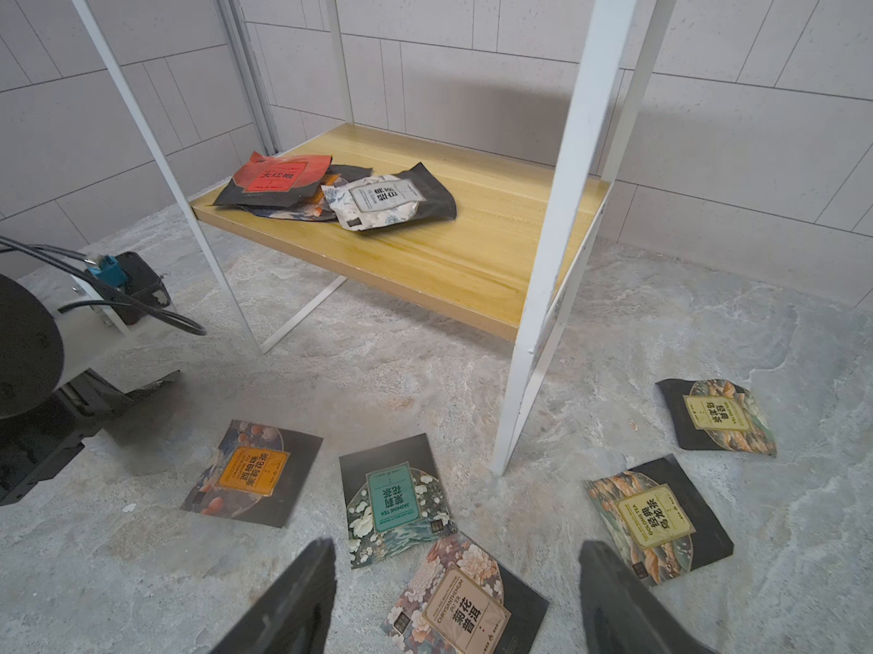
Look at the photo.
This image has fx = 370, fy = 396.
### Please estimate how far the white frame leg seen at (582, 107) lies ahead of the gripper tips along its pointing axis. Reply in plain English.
The forward distance from the fingertips along the approach axis to the white frame leg seen at (582, 107) is 82 mm.

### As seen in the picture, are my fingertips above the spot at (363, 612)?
Yes.

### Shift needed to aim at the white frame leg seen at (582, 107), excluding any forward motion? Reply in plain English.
In the wrist camera view, aligning the jaws with the white frame leg seen at (582, 107) takes a move of 41 mm to the right and 100 mm up.

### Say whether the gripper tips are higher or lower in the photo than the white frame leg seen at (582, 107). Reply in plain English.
The gripper tips are lower in the photo.

